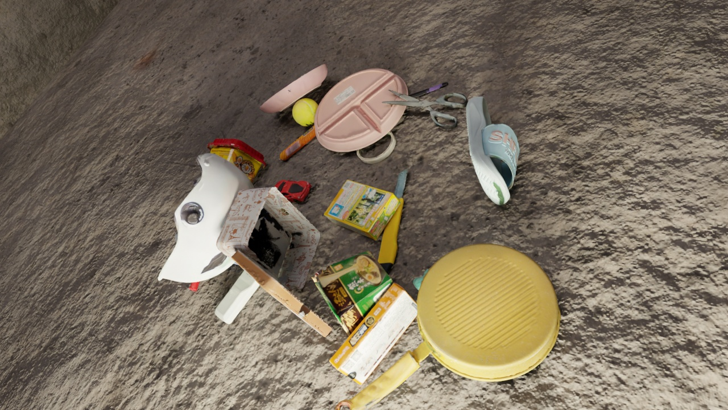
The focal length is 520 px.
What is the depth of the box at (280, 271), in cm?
91.4
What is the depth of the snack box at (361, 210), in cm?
98.2
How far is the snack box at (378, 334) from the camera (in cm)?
79.7
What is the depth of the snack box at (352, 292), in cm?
83.7
